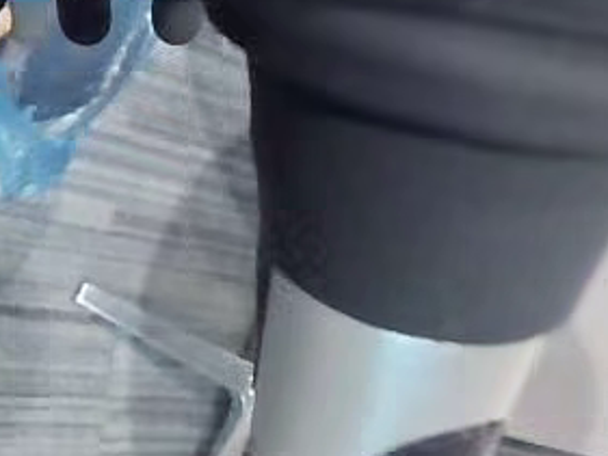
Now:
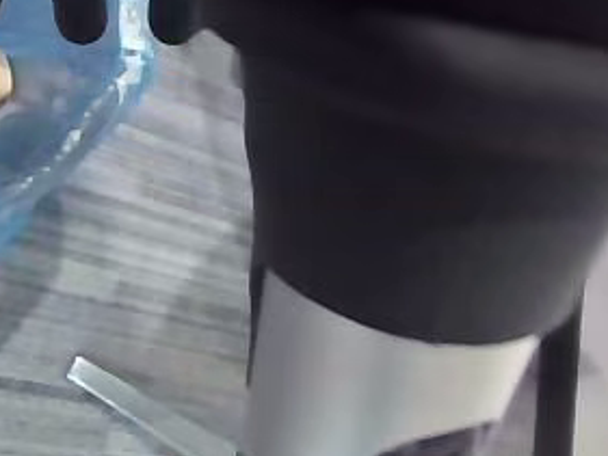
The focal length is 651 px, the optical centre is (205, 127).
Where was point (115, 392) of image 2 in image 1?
[120, 312]
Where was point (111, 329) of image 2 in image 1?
[110, 255]
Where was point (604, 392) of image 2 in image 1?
hidden
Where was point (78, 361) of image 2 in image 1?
[85, 287]
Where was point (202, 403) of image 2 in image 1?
[196, 318]
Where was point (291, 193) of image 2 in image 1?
on the gripper
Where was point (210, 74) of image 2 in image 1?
hidden
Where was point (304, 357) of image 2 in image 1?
on the gripper
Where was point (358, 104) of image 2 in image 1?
on the gripper
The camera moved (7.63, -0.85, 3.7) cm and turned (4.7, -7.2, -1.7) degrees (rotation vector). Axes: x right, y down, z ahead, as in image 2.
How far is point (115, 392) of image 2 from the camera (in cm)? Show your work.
Same point in image 1: (120, 312)
Lens distortion: small
Without the rotation = (120, 312) rotated by (-4.7, 7.2, 1.7) degrees = (195, 368)
Disparity in x = 195 - 115 = 80 px
Pixels from centre = 195 - 205 = -10 px
Depth = (focal length * move right - pixels from centre * move ahead) / disparity = (651 * 7.63 - (-10) * 3.7) / 80 = (4967.13 - (-37)) / 80 = 5004.13 / 80 = 62.6 cm
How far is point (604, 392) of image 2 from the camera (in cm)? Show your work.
Same point in image 1: hidden, so can't triangulate
Depth by eye: about 79.0 cm
